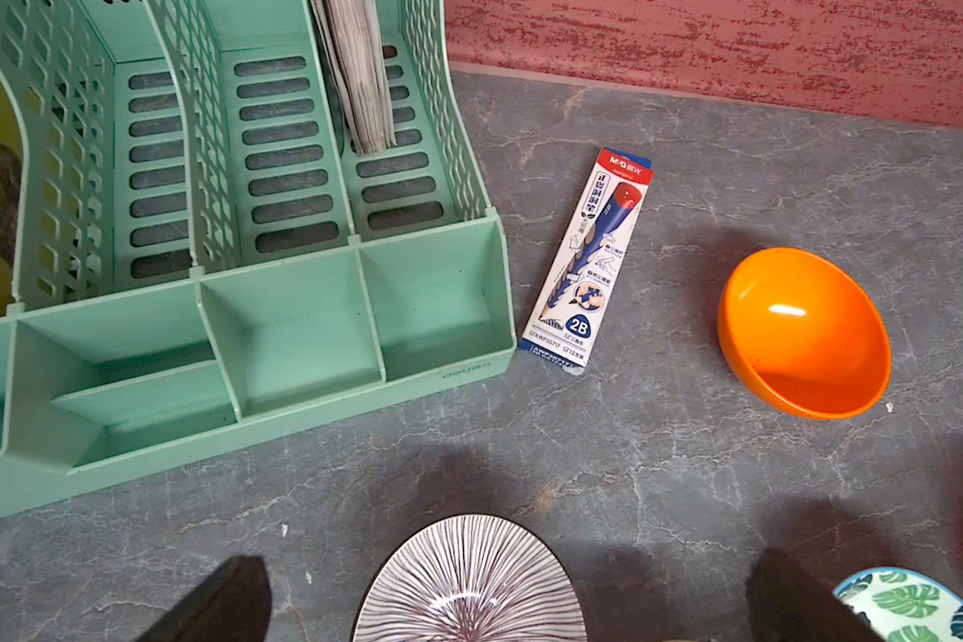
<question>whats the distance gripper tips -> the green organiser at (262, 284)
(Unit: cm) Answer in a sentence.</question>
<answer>The gap from the gripper tips to the green organiser is around 23.2 centimetres.</answer>
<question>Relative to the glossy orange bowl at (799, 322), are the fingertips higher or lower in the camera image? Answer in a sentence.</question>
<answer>The fingertips are lower in the camera image.</answer>
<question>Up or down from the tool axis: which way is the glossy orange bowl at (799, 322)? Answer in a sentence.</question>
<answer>In the end effector's frame, the vertical direction toward the glossy orange bowl at (799, 322) is down.</answer>
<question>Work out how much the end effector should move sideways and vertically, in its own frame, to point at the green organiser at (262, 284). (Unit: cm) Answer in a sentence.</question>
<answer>The in-plane displacement from the gripper axis to the green organiser at (262, 284) amounts to 13.3 centimetres left and 3.6 centimetres down.</answer>
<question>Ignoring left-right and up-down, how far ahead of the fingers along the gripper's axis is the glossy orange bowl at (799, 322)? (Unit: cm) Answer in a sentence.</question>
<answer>Projected onto the approach axis, the distance from the fingertips to the glossy orange bowl at (799, 322) comes to 25.8 centimetres.</answer>
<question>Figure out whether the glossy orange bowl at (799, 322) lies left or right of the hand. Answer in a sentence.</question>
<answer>In this image, the glossy orange bowl at (799, 322) sits on the gripper's right.</answer>
